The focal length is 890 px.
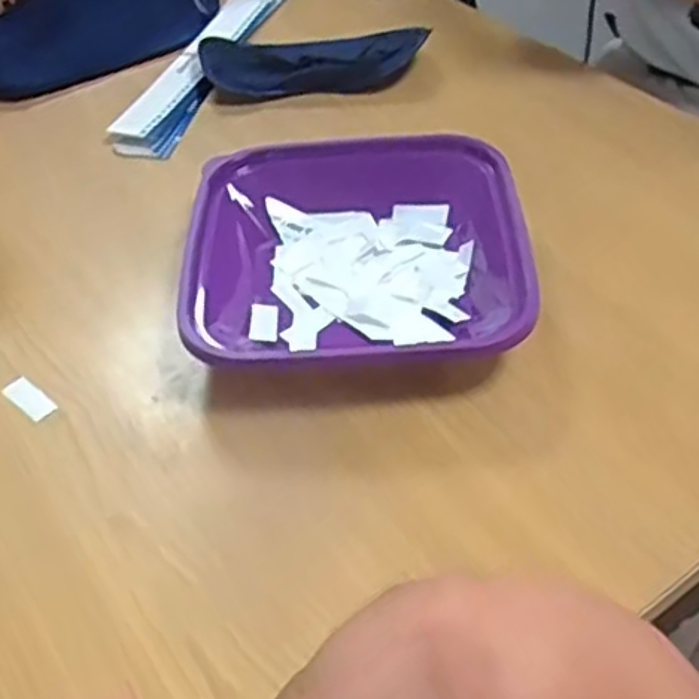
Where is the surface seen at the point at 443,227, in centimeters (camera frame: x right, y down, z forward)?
(5.6, -7.3, 53.0)

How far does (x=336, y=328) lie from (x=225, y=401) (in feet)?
0.25

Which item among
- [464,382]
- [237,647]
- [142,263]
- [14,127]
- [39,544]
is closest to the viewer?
[237,647]

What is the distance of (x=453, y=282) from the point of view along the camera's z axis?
502mm

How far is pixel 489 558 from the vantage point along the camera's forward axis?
385 mm

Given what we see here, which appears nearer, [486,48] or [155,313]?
[155,313]

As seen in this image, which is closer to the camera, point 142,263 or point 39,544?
point 39,544

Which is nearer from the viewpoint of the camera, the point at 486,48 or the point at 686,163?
the point at 686,163

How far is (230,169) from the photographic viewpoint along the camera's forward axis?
521 mm

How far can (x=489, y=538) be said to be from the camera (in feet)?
1.28

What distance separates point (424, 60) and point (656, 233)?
0.837ft

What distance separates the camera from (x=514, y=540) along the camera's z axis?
391mm

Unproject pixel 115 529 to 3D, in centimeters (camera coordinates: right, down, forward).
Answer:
(-10.7, 8.3, 41.0)

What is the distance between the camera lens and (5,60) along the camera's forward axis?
2.290 feet

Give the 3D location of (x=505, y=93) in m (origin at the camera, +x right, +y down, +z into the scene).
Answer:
(0.112, -0.183, 0.629)

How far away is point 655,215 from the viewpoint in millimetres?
542

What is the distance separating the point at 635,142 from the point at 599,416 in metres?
0.24

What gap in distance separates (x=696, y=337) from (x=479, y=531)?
17.1 centimetres

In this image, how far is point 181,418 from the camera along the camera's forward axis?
450mm

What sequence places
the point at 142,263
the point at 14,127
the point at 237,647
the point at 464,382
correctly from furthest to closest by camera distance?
the point at 14,127 → the point at 142,263 → the point at 464,382 → the point at 237,647

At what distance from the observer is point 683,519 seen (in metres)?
0.39

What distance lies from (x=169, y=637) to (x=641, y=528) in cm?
20.9

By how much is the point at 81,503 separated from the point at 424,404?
172 millimetres
